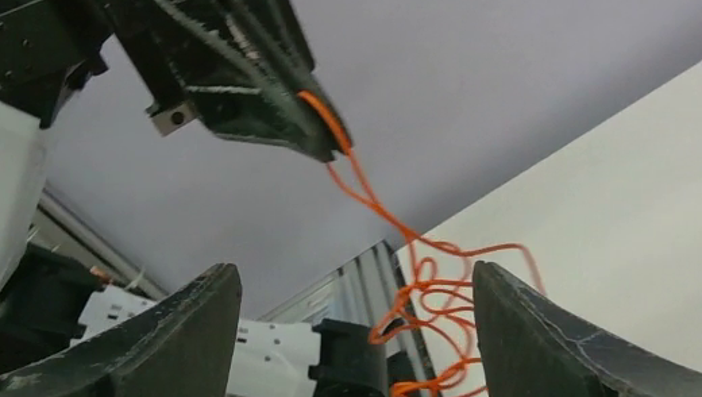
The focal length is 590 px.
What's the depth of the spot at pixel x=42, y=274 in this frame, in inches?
The spot at pixel x=42, y=274 is at a depth of 18.0 inches.

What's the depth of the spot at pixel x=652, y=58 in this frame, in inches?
The spot at pixel x=652, y=58 is at a depth of 29.5 inches.

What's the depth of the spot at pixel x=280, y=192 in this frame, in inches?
The spot at pixel x=280, y=192 is at a depth of 30.8 inches.

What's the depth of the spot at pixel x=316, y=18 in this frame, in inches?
The spot at pixel x=316, y=18 is at a depth of 26.6 inches.

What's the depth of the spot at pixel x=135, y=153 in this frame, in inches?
The spot at pixel x=135, y=153 is at a depth of 28.6 inches.

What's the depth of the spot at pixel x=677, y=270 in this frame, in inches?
The spot at pixel x=677, y=270 is at a depth of 20.7 inches.

